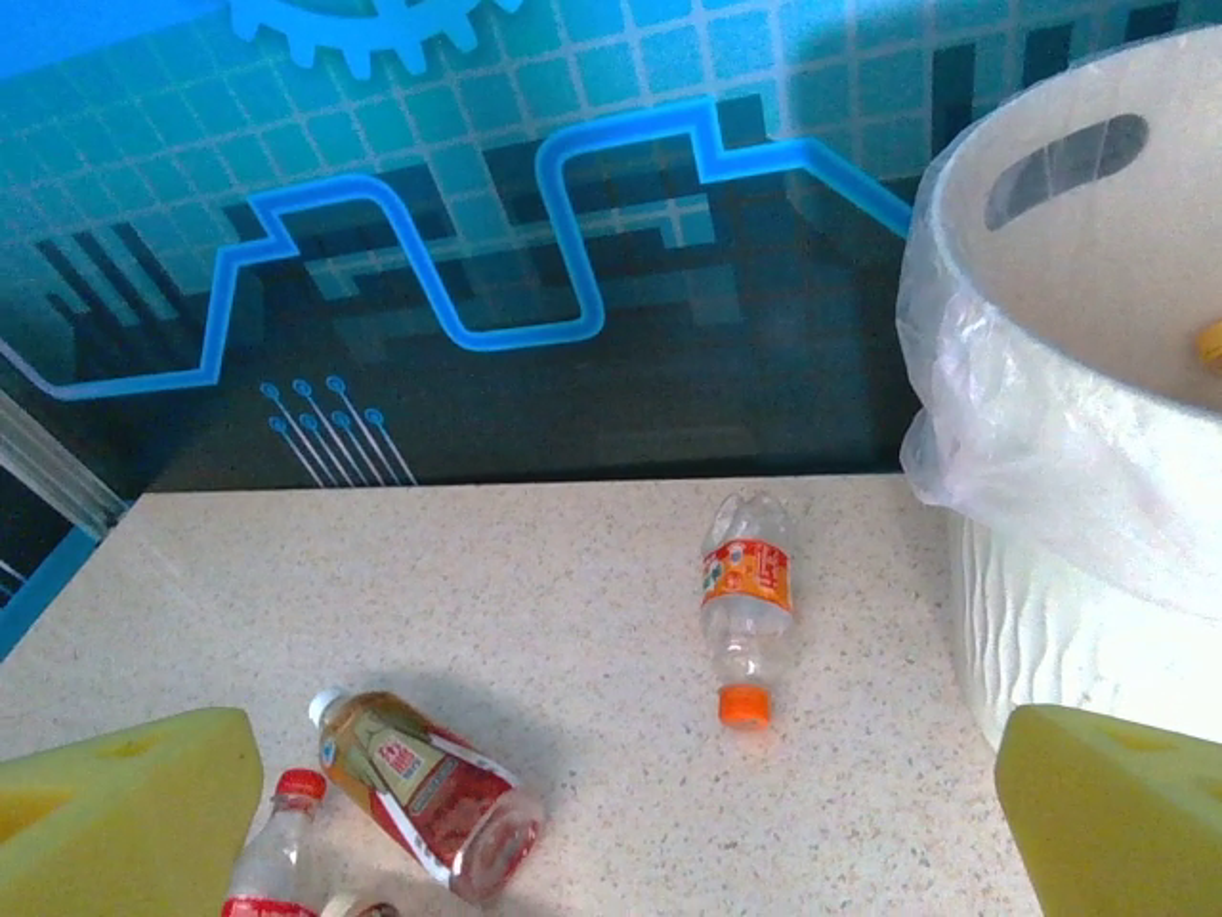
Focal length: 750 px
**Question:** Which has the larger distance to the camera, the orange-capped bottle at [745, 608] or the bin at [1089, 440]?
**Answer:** The orange-capped bottle.

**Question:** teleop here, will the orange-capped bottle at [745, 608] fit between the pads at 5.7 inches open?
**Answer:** Yes.

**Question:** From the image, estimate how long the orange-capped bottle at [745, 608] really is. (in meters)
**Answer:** 0.154 meters.

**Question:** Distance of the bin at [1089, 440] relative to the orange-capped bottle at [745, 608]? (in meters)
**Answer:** 0.284 meters.

